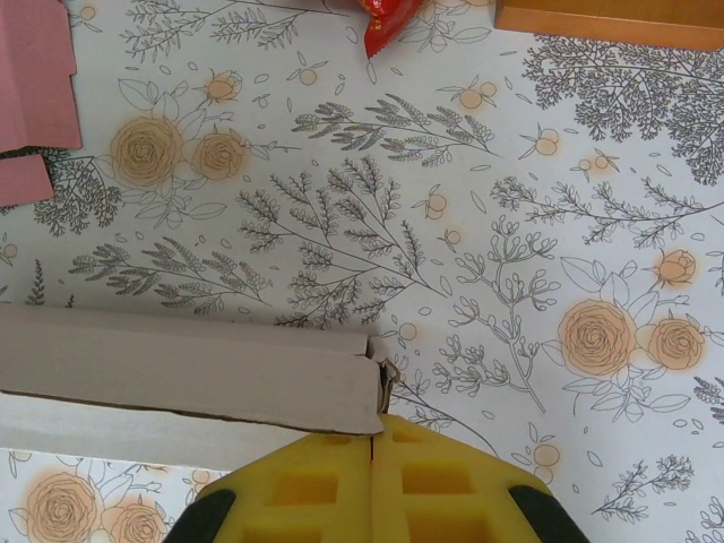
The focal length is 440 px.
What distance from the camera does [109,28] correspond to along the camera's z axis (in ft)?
0.81

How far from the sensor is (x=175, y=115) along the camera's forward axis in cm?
24.2

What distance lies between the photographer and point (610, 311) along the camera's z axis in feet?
0.75

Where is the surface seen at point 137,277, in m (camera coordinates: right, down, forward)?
(-0.123, 0.004, 0.236)

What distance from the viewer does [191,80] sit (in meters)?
0.24

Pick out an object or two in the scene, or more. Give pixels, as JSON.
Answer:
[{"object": "narrow folded strip", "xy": [181, 368]}]

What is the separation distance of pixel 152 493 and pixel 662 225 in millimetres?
302

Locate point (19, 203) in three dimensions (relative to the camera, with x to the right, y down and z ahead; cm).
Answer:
(-18.8, -3.7, 23.7)

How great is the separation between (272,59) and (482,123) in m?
0.12

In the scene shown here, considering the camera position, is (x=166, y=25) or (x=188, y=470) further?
(x=166, y=25)

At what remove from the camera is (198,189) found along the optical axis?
0.24 m

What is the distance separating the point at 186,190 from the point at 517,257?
0.18 meters

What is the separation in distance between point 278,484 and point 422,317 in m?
0.17

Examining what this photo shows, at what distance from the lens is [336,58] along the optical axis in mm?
243

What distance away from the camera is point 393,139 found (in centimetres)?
23.8

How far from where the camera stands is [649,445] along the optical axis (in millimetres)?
222
